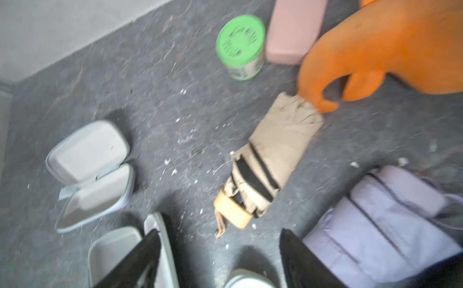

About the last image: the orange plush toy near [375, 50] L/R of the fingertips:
Right.
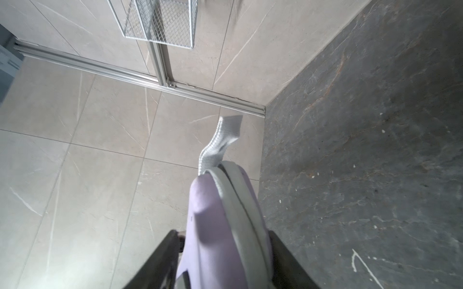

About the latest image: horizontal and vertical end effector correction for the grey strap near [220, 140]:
Left 2 millimeters / up 51 millimeters.
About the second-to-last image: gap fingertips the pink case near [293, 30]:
253 millimeters.
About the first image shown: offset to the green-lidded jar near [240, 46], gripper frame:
Right 22 millimeters / up 100 millimeters / forward 192 millimeters.
